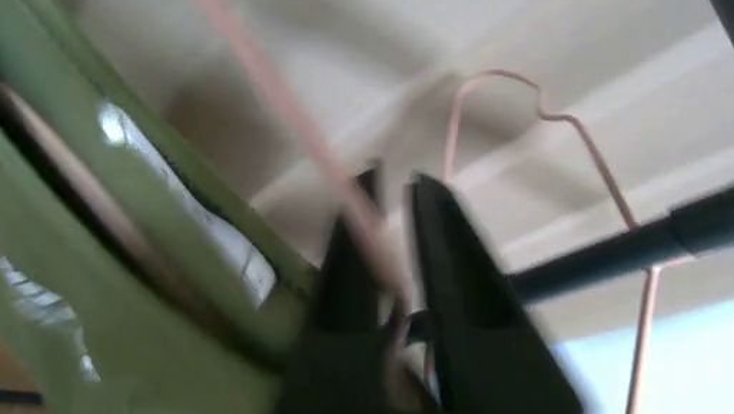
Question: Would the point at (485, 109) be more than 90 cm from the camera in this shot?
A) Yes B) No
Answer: B) No

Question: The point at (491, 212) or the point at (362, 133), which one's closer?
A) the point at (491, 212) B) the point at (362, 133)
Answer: B) the point at (362, 133)

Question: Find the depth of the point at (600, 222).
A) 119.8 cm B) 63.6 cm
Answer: B) 63.6 cm

